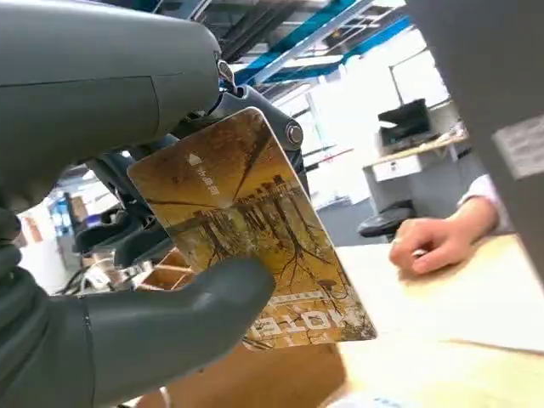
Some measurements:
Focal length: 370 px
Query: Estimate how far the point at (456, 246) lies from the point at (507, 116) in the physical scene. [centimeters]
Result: Approximately 29.1cm.
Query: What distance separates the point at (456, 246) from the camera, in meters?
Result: Depth: 0.427m.
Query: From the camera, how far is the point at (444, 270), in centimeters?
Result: Roughly 42.0cm.
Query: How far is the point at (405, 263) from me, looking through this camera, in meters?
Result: Looks like 0.441m.
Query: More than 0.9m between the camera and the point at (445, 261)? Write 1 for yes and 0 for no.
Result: 0
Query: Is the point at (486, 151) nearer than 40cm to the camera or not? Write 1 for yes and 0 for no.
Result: 1
